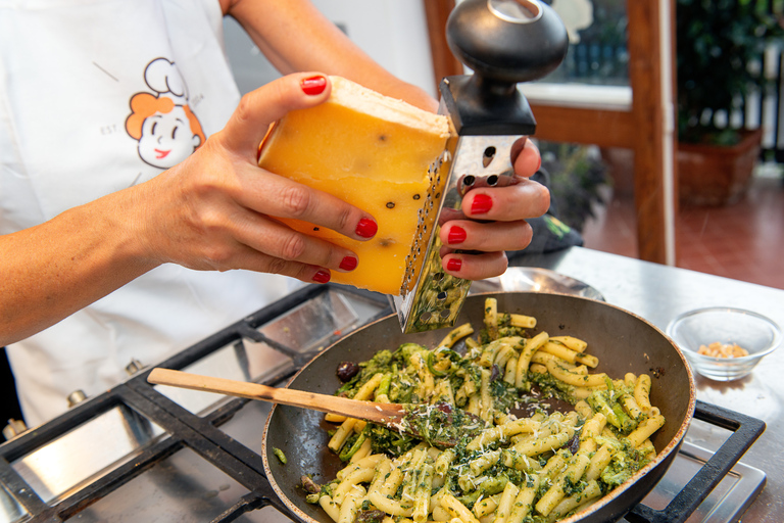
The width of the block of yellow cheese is 120 mm.
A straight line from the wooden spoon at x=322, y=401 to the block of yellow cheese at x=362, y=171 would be 201 mm long.
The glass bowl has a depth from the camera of 771 mm.
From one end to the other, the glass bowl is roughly 100 mm.
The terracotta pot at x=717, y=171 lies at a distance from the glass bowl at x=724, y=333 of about 1424 mm.
